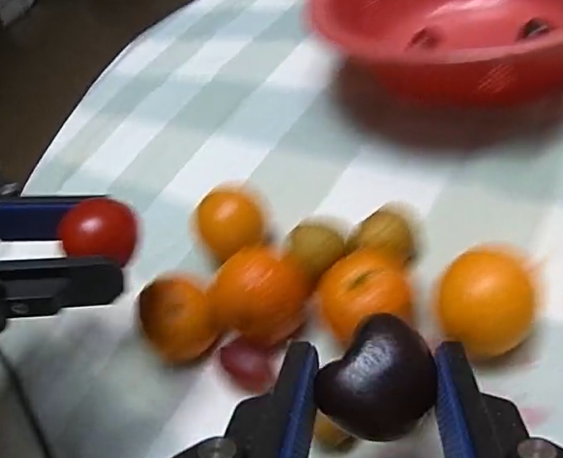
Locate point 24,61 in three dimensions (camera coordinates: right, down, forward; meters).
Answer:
(-1.460, -0.900, 2.458)

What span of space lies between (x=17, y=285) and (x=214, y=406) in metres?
0.10

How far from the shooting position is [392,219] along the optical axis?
0.20 meters

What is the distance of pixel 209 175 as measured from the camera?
298 mm

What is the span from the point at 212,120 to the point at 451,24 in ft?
0.57

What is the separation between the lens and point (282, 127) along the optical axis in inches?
11.88

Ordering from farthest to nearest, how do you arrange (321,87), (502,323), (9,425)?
1. (321,87)
2. (9,425)
3. (502,323)

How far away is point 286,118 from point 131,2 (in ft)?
7.72

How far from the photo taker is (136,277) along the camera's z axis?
10.52 inches

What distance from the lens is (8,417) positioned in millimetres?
239

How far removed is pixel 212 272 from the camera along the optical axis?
0.25 m

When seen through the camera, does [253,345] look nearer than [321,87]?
Yes

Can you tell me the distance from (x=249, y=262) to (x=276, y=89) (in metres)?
0.17

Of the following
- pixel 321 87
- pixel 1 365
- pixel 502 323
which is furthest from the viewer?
pixel 321 87

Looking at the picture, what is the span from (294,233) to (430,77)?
99mm

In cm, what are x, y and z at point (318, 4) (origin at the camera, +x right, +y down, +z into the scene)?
(1.8, -13.1, 27.6)

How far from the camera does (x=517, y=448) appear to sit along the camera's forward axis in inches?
2.73

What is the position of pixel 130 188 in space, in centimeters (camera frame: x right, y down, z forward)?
(-10.0, -2.6, 32.3)

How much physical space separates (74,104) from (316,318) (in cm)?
178.3

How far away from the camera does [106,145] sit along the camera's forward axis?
375mm

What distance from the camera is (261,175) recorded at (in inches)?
11.08

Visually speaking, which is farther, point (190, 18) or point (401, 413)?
point (190, 18)

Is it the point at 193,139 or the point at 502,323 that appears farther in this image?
the point at 193,139
